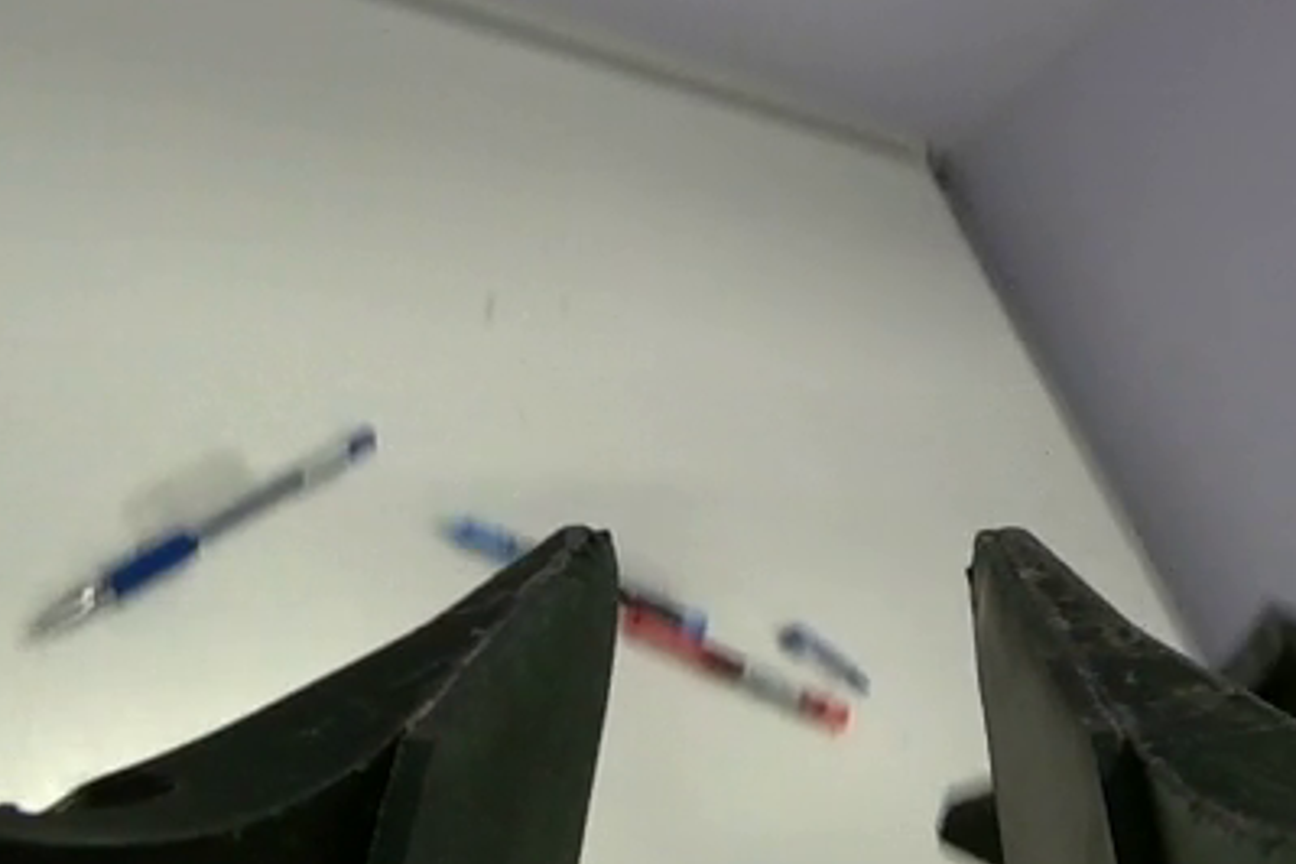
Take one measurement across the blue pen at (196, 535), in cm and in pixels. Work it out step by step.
Physical size ~ 13.5 cm
Opposite edges: (31, 629), (376, 435)
Size in pixels = sqrt((376 - 31)**2 + (629 - 435)**2) = 396 px
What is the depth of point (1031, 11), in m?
0.906
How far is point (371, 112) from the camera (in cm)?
57.4
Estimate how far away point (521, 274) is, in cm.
58.2
